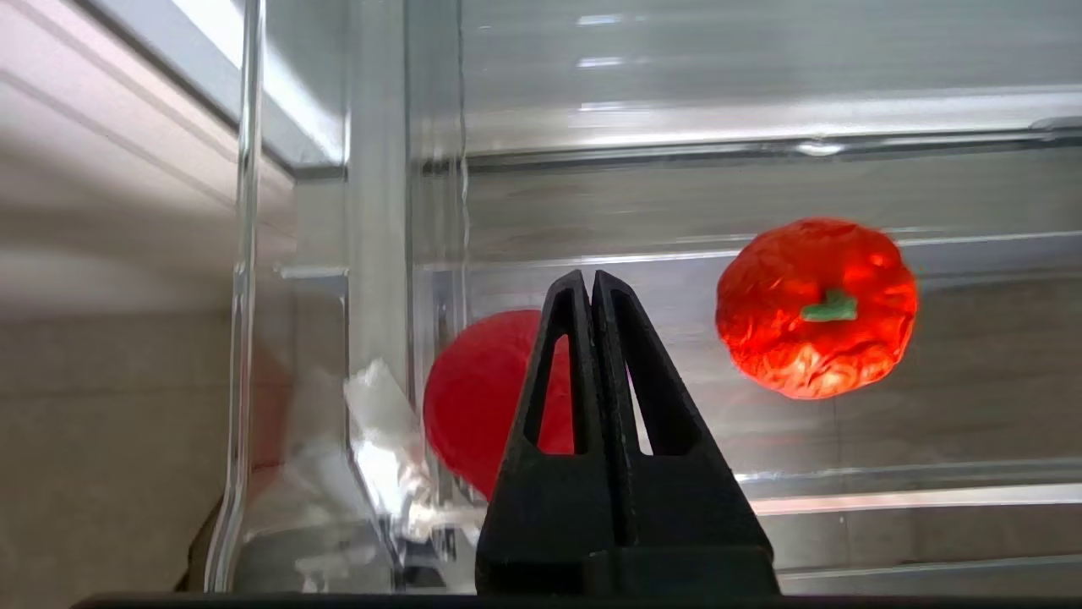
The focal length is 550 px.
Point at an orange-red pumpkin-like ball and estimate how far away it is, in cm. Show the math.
Position in the image: (816, 308)
Endpoints: (723, 339), (912, 276)
Apparent size = √((912 − 723)² + (339 − 276)²) = 199 px
Physical size ≈ 7.2 cm
Depth = focal length × physical size ÷ apparent size = 550 × 7.2 ÷ 199 = 19.9 cm
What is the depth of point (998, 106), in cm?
30.7
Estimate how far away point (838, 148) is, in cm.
33.9
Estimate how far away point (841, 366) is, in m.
0.20
